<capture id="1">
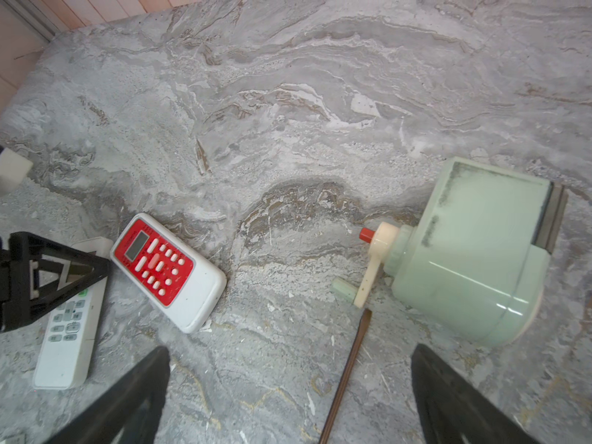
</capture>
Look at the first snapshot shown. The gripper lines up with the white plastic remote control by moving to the left.
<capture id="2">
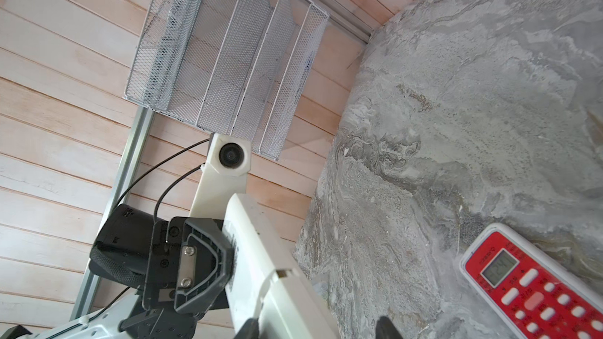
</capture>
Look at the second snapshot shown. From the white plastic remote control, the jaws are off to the left as seen in the photo.
